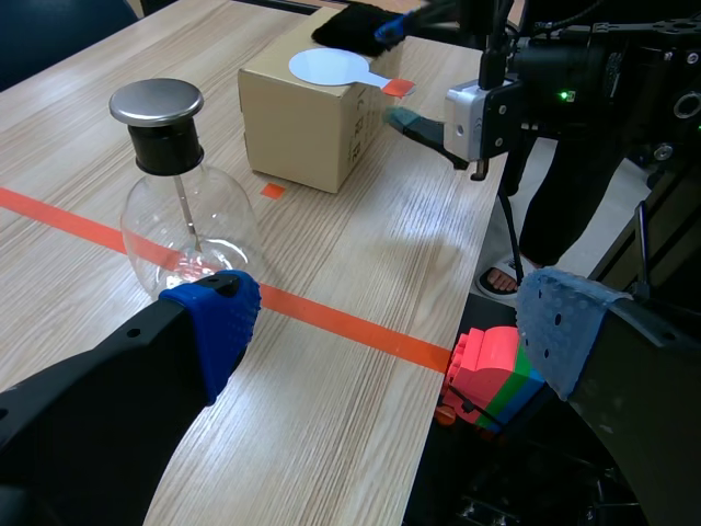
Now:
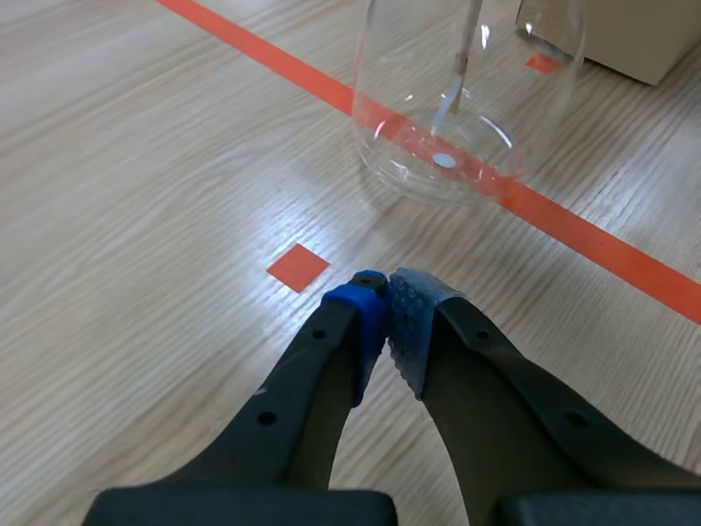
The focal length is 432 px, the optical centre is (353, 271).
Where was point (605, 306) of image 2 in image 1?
[306, 344]
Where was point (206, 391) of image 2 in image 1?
hidden
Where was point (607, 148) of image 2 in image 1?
[308, 243]
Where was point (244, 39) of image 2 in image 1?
[51, 214]
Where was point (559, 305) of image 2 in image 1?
[280, 351]
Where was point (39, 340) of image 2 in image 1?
out of view
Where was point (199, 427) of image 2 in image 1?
hidden
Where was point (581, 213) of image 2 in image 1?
[293, 291]
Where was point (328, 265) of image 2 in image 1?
hidden
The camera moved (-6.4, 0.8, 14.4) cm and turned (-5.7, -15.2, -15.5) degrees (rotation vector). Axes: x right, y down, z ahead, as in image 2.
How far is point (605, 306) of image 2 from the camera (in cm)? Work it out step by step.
In image 1: (306, 344)
Lens distortion: small
With the camera's turn undone = (306, 344) rotated by (5.7, 15.2, 15.5) degrees = (408, 301)
Parallax in x = 408 − 605 = -197 px
Pixels from centre = 408 − 353 = 55 px
Depth = (focal length × move right − pixels from centre × move ahead) / parallax = (432 × (-6.4) − 55 × 14.4) / (-197) = (-2764.8 − 792) / (-197) = -3556.8 / (-197) = 18.1 cm
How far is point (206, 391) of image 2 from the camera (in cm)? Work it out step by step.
In image 1: hidden, so can't triangulate
Depth ≈ 15.9 cm
